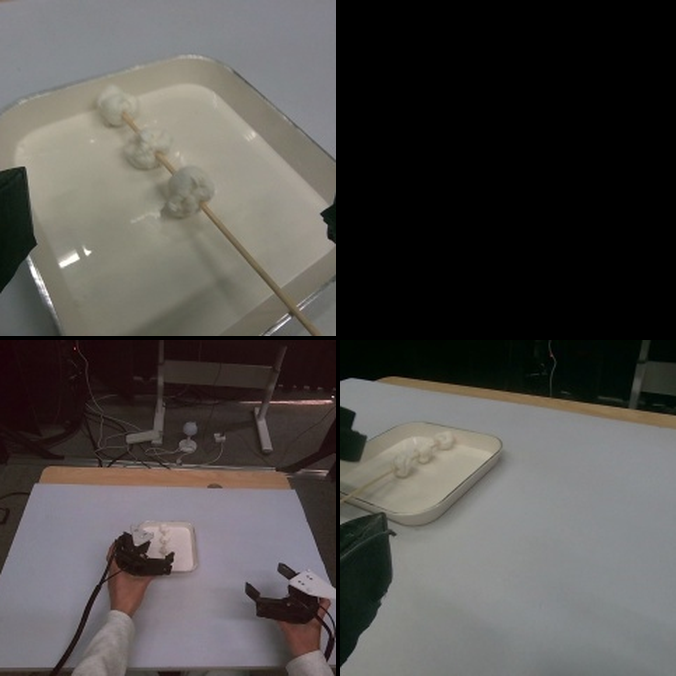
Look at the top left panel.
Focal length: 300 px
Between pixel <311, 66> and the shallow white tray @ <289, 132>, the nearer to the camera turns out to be the shallow white tray @ <289, 132>.
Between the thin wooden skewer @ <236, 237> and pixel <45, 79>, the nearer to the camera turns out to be the thin wooden skewer @ <236, 237>.
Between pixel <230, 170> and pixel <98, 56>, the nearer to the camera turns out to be pixel <230, 170>.
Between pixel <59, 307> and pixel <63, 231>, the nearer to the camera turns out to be pixel <59, 307>.
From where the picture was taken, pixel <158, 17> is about 10 in away.
